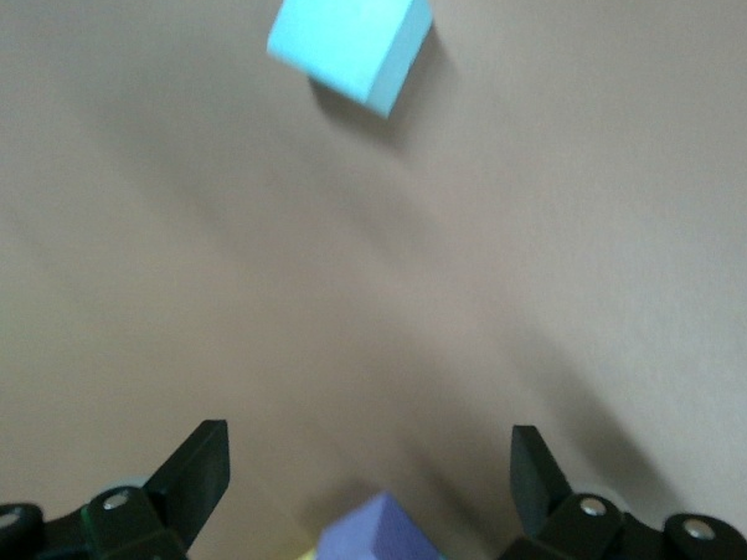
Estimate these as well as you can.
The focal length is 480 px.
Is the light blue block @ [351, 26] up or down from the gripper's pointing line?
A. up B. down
A.
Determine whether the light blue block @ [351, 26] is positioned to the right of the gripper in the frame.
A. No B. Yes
A.
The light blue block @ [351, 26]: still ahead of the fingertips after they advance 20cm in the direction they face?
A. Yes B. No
B.
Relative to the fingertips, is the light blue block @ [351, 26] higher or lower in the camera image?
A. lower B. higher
B.
